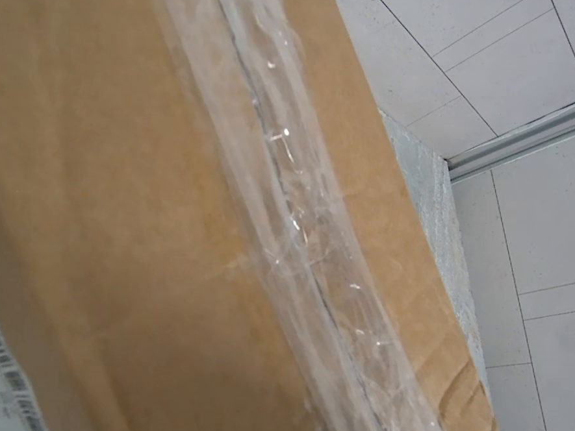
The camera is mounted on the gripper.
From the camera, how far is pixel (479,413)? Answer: Roughly 15.5cm from the viewpoint.
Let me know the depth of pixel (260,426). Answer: It's about 8.8cm away.
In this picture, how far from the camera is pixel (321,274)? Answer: It's 11.4cm away.
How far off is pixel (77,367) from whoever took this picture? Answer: Depth: 7.0cm.
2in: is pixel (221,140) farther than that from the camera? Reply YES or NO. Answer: YES.
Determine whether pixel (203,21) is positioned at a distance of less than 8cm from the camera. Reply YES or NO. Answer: NO.
